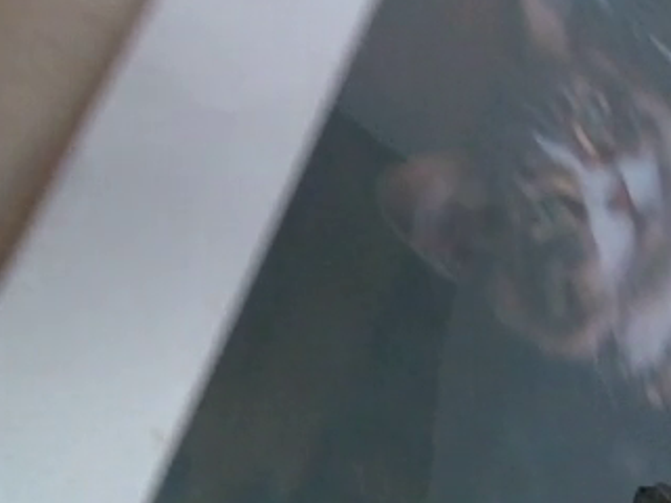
From where the picture was taken, pixel (x=11, y=68) is about 6.9 inches away.
From where the picture was taken, pixel (x=546, y=449) is about 9.3 inches away.
From where the picture was taken, pixel (x=141, y=416) is about 7.1 inches away.
From where the picture was taken, pixel (x=89, y=359) is about 7.0 inches away.
